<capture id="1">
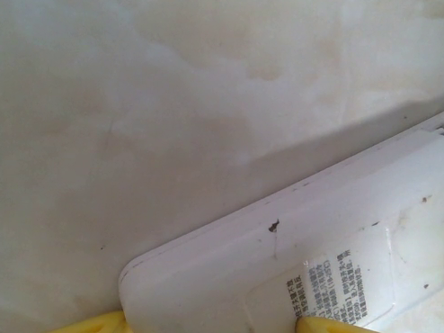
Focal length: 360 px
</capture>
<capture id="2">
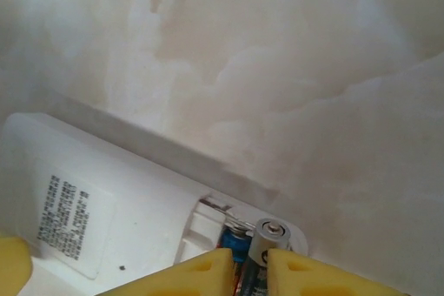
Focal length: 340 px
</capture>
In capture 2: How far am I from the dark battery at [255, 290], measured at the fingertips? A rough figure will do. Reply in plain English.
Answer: The gap from the gripper tips to the dark battery at [255, 290] is around 9 millimetres.
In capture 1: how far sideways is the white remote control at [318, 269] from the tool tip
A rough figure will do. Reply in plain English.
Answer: Lining my fingers up with the white remote control at [318, 269] takes a sideways move of 25 millimetres right.
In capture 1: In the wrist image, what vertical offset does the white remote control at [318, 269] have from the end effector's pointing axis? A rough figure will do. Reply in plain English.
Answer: In the gripper's frame, the white remote control at [318, 269] sits relative to its pointing line, up or down, at 19 millimetres up.
